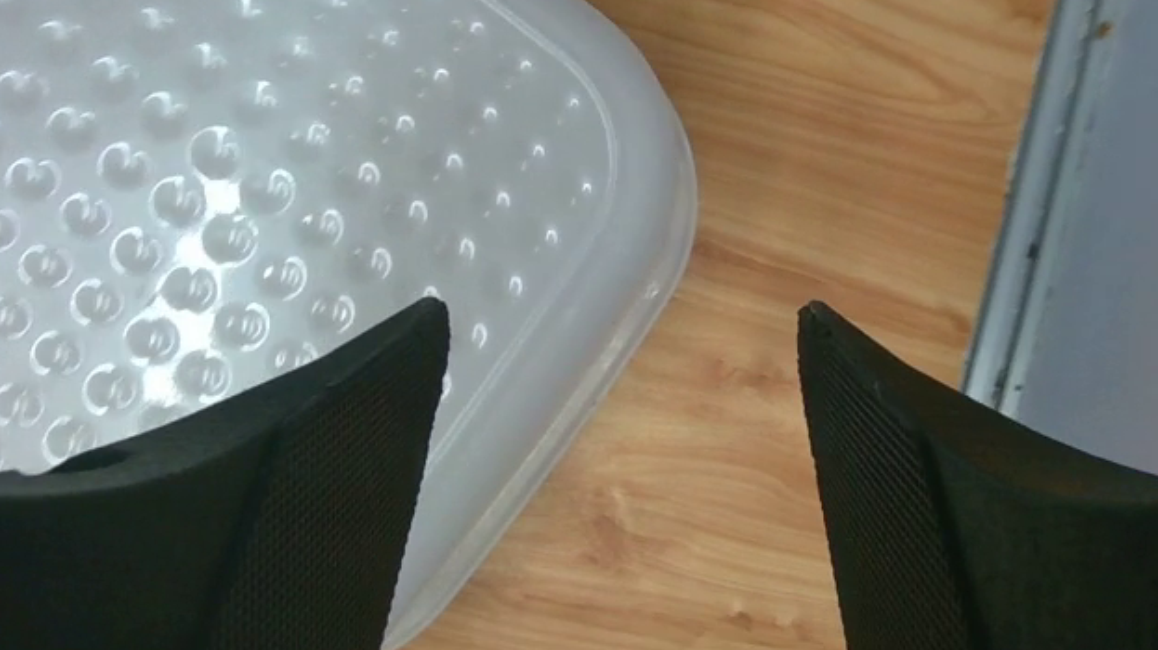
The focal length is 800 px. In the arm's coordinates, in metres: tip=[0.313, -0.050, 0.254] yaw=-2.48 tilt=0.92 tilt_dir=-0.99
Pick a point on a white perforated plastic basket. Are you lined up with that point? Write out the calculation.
White perforated plastic basket: at (257, 110)
Going straight down, the gripper lands at: (599, 294)
Gap right in the picture ~ -0.100 m
Gap up in the picture ~ 0.052 m
Picture right, in the arm's axes = (cos(yaw), sin(yaw)) = (cos(-2.48), sin(-2.48)) = (-0.789, -0.614)
Picture up, in the arm's axes = (-sin(yaw), cos(yaw)) = (0.614, -0.789)
Move = gap right * picture right + gap up * picture up = -0.100 * (-0.789, -0.614) + 0.052 * (0.614, -0.789) = (0.111, 0.020) m
Target = tip + move = (0.313, -0.050) + (0.111, 0.020) = (0.424, -0.030) m
Distance to move = sqrt(0.111**2 + 0.020**2) = 0.113 m
Lined up (within 0.02 m)? 0.113 >= 0.02, so no
